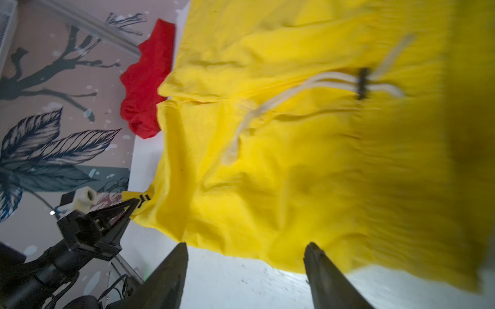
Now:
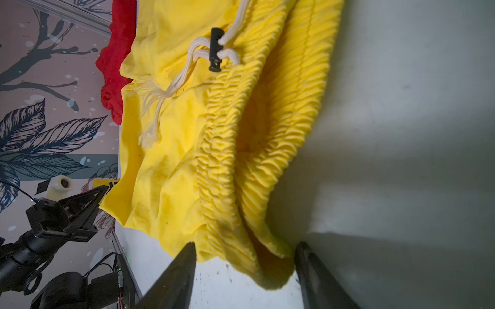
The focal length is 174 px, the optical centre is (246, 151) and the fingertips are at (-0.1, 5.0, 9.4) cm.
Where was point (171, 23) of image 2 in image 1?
[265, 56]
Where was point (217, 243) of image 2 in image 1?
[391, 248]
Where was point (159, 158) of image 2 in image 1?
[231, 175]
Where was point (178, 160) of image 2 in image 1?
[273, 176]
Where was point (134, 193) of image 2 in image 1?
[192, 209]
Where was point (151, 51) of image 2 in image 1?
[235, 75]
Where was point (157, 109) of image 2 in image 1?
[239, 127]
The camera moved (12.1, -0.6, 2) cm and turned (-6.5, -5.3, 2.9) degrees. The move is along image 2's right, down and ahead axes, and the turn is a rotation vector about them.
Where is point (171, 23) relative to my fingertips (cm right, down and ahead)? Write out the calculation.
Match in image 1: (265, 56)
Lens distortion: small
With the camera's turn undone = (265, 56) rotated by (6.5, 5.3, -2.9) degrees = (278, 26)
Parallax in x = 278 - 171 = 107 px
Pixels from centre = 278 - 246 = 32 px
Depth = (focal length * move right - pixels from centre * move ahead) / parallax = (174 * 12.1 - 32 * 2) / 107 = (2105.4 - 64) / 107 = 2041.4 / 107 = 19.1 cm
Right of the camera: about -8.3 cm
Down from the camera: about -13.2 cm
From the fingertips = (right, down, depth) - fingertips = (-8.3, -13.2, 19.1) - (-0.1, 5.0, 9.4) = (-8.2, -18.2, 9.7) cm
Between the fingers? no
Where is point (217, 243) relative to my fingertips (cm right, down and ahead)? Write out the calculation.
Match in image 1: (391, 248)
Lens distortion: small
With the camera's turn undone = (391, 248) rotated by (6.5, 5.3, -2.9) degrees = (416, 223)
Parallax in x = 416 - 217 = 199 px
Pixels from centre = 416 - 246 = 170 px
Depth = (focal length * move right - pixels from centre * move ahead) / parallax = (174 * 12.1 - 170 * 2) / 199 = (2105.4 - 340) / 199 = 1765.4 / 199 = 8.9 cm
Right of the camera: about -1.5 cm
Down from the camera: about 4.4 cm
From the fingertips = (right, down, depth) - fingertips = (-1.5, 4.4, 8.9) - (-0.1, 5.0, 9.4) = (-1.4, -0.6, -0.5) cm
Between the fingers? yes
